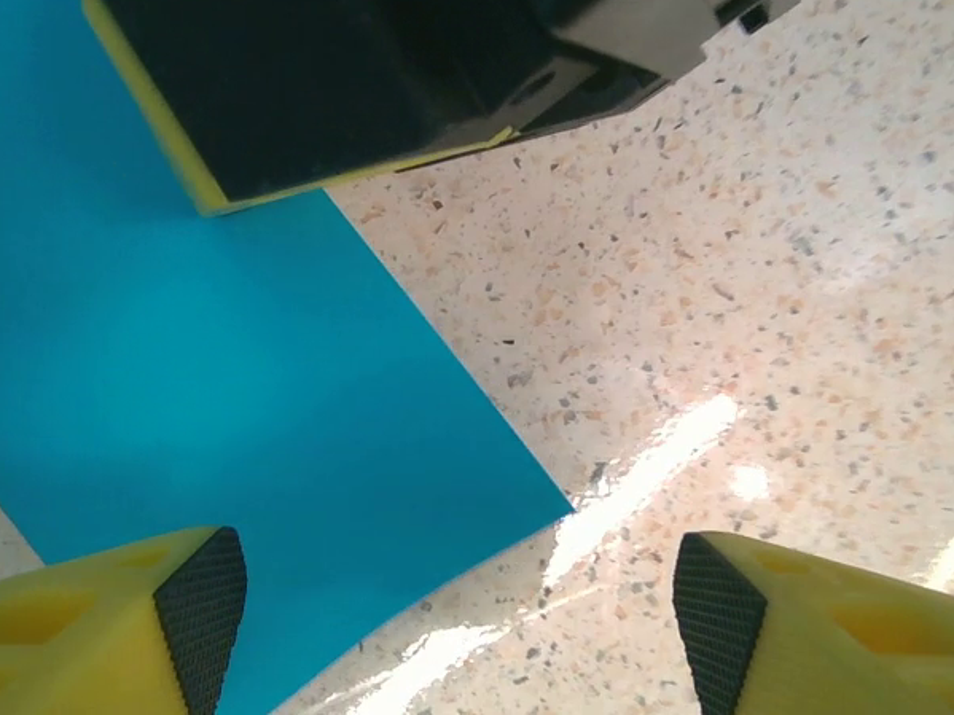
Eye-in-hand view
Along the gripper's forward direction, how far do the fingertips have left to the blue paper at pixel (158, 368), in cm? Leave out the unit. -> 4.2
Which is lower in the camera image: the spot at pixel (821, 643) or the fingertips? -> the spot at pixel (821, 643)
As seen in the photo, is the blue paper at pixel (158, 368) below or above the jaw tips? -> above
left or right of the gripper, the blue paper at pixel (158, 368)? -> left
